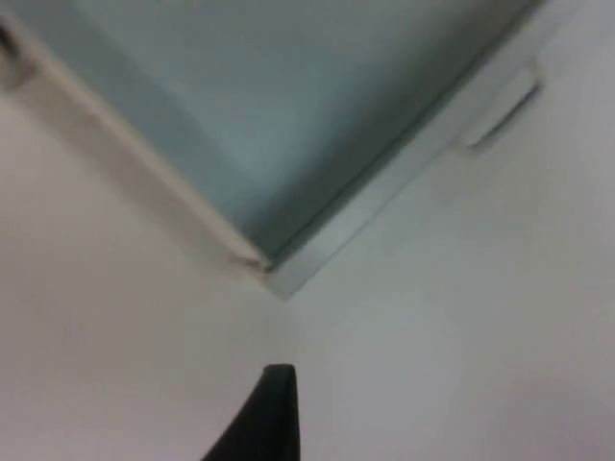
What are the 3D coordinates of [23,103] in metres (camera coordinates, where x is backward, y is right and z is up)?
(-0.283, -0.137, 0.065)

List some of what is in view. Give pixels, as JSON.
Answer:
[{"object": "handle", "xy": [499, 102]}]

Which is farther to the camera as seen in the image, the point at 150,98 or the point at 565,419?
the point at 565,419

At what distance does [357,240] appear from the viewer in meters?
0.315

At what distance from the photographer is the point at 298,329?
1.005 ft

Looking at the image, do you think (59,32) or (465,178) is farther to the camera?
(465,178)

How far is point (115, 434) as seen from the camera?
11.24 inches

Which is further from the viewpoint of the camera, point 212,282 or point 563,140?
point 563,140

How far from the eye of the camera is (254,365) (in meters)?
0.301

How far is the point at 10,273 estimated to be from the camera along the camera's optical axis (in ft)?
0.914

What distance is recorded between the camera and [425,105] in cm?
32.4

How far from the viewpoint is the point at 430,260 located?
1.062ft

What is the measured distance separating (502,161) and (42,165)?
241 mm

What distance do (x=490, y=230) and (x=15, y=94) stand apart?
25.4 cm

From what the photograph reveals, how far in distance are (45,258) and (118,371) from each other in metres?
0.064

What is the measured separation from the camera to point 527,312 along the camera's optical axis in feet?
1.098

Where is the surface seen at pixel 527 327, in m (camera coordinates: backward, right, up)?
(-0.334, 0.122, -0.049)

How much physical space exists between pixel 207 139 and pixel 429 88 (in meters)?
0.125
